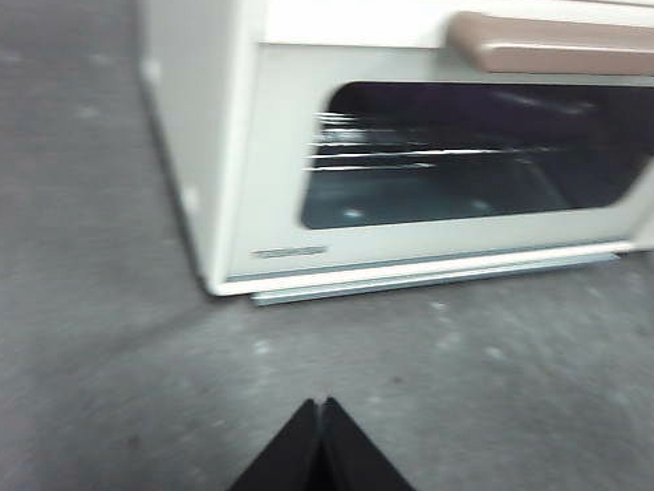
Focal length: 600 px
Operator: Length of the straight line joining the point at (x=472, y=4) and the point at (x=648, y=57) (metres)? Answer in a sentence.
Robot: Going straight from the point at (x=472, y=4) to the point at (x=648, y=57) covers 0.08 metres.
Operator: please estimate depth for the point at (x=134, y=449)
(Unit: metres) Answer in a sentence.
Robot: The z-distance from the camera to the point at (x=134, y=449) is 0.28 metres.
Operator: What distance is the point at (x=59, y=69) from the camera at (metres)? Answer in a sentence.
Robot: The image puts the point at (x=59, y=69) at a depth of 0.47 metres.
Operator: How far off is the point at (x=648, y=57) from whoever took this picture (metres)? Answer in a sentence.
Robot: The distance from the camera to the point at (x=648, y=57) is 0.25 metres.
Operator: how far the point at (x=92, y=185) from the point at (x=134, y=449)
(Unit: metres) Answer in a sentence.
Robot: From the point at (x=92, y=185) to the point at (x=134, y=449) it is 0.19 metres.
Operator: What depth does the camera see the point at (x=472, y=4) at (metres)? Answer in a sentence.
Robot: The distance from the camera to the point at (x=472, y=4) is 0.24 metres.
